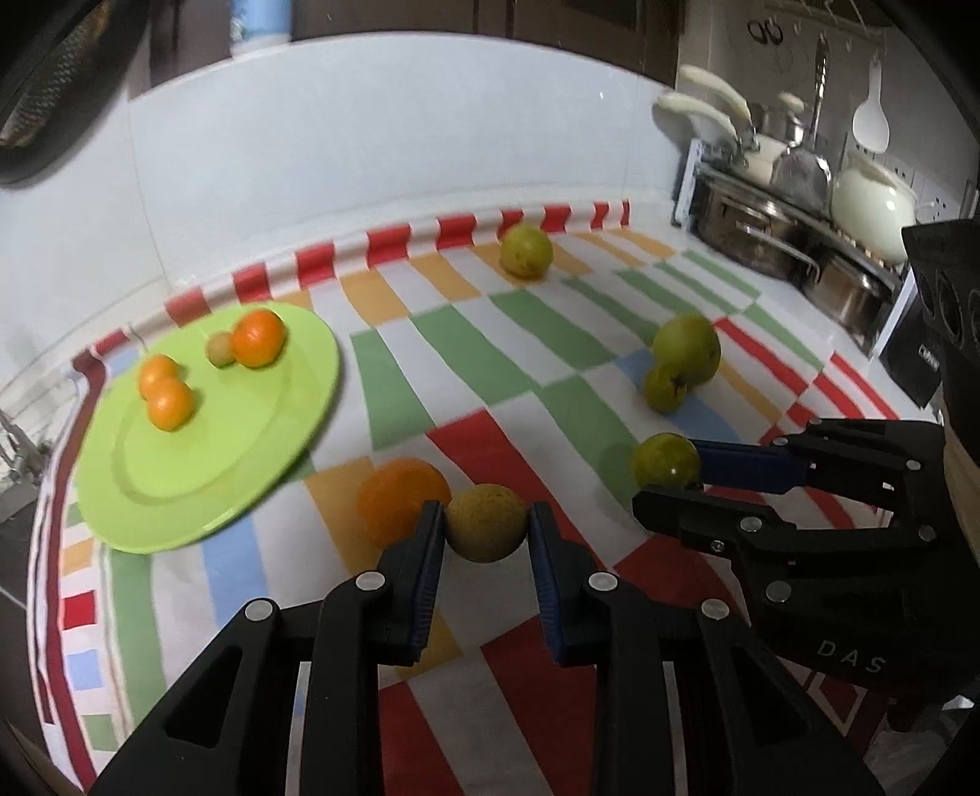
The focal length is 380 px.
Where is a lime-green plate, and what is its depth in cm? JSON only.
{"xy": [244, 453], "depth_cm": 17.9}
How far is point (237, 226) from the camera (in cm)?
26.3
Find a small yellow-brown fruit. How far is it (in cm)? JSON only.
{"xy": [486, 521], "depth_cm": 11.0}
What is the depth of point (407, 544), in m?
0.102
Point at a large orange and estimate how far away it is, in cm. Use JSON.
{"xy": [402, 496], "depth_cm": 13.7}
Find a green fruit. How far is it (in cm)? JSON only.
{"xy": [667, 460], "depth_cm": 13.2}
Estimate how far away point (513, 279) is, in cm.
33.2
